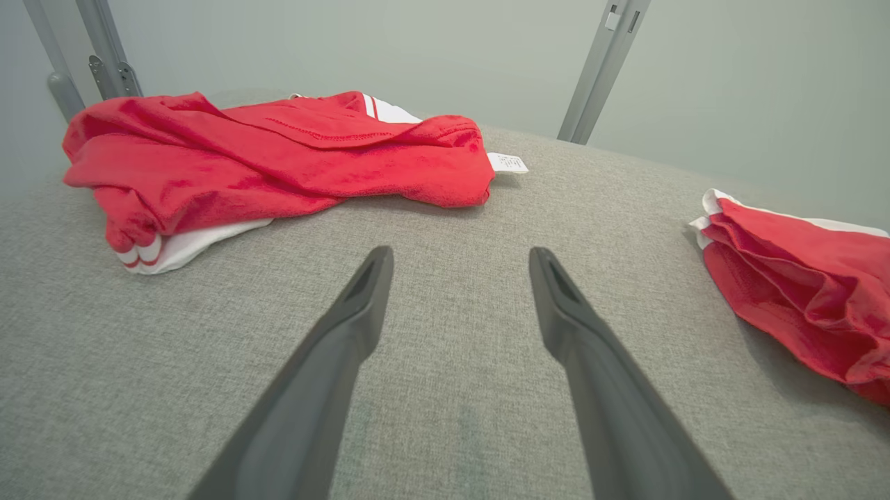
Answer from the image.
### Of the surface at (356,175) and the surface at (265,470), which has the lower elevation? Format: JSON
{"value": "surface at (356,175)"}

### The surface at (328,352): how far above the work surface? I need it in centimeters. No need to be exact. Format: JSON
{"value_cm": 9}

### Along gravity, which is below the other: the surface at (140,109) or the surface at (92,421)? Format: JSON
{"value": "surface at (92,421)"}

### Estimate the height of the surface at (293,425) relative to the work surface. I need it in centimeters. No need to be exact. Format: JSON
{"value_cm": 10}

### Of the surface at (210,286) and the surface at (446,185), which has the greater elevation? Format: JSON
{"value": "surface at (446,185)"}

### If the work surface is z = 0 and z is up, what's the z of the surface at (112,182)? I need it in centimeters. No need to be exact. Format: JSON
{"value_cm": 5}

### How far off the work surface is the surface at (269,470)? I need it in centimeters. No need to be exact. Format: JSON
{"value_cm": 10}

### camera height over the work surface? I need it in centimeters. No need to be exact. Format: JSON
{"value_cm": 16}

